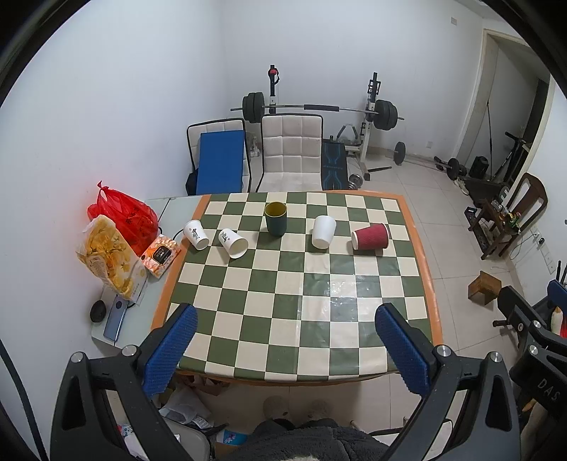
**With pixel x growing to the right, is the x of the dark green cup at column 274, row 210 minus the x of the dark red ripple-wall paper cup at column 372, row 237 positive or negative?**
negative

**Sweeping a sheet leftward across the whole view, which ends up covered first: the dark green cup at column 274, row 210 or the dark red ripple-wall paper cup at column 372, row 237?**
the dark red ripple-wall paper cup

